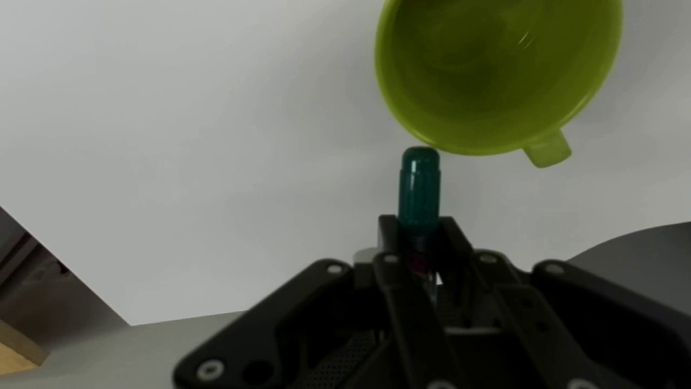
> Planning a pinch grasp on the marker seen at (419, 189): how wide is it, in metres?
0.016 m.
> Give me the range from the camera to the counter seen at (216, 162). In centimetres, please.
32.4 cm.
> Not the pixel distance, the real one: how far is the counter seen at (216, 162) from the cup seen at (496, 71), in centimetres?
22.0 cm.
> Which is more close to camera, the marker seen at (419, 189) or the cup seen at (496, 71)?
The marker.
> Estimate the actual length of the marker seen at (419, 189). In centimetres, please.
3.6 cm.
